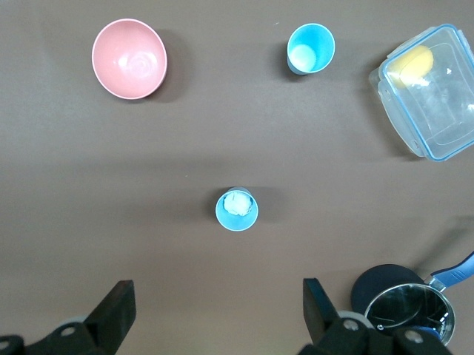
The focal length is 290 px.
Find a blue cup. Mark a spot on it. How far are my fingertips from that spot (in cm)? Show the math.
Where the fingertips would meet: pixel (219, 282), depth: about 16.4 cm
Blue cup: pixel (312, 44), depth: about 51.3 cm
Ahead = object depth - fingertip depth = 51.3 - 16.4 = 34.9 cm
Right of the fingertips: about 14.3 cm
Down from the fingertips: about -30.1 cm
Total distance = sqrt(ahead^2 + right^2 + down^2) = sqrt(34.9^2 + 14.3^2 + (-30.1)^2) = 48.3 cm
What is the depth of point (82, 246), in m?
0.62
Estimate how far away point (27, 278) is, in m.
0.64
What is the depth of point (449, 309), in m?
0.55
